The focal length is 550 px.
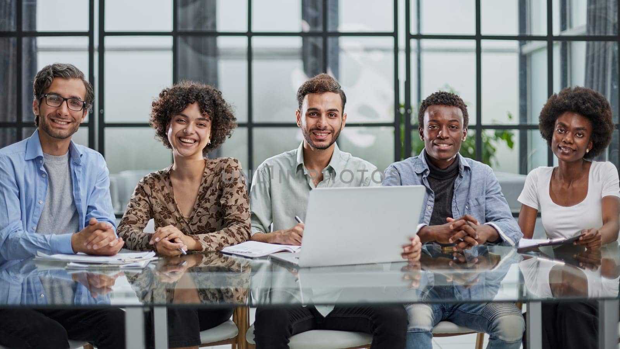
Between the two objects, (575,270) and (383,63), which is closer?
(575,270)

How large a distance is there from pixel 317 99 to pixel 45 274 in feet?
4.40

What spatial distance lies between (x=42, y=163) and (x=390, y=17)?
2.67 meters

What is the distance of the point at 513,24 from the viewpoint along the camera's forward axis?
399 centimetres

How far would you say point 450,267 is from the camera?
1646mm

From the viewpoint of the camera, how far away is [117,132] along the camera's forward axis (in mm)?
3979

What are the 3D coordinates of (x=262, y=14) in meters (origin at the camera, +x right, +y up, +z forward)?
(-0.34, 1.15, 3.95)

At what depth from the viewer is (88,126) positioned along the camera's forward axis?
3914mm

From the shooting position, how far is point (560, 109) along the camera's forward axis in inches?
102

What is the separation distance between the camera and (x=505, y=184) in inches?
157

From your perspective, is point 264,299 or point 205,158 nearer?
point 264,299

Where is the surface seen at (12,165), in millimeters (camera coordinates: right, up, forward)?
(-1144, 35, 2125)

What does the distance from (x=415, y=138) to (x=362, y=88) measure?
1.71 ft

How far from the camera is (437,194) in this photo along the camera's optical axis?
2.43m

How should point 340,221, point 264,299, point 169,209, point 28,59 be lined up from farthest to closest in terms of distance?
point 28,59, point 169,209, point 340,221, point 264,299

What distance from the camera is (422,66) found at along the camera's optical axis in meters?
3.96

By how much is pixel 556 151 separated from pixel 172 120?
1.73 meters

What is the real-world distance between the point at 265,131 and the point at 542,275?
271cm

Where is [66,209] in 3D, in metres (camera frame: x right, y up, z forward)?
(-0.97, -0.14, 2.19)

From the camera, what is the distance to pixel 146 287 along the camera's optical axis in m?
1.39

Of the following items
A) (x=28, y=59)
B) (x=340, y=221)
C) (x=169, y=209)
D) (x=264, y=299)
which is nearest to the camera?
(x=264, y=299)

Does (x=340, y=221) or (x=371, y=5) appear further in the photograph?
(x=371, y=5)

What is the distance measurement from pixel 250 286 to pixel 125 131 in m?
2.90
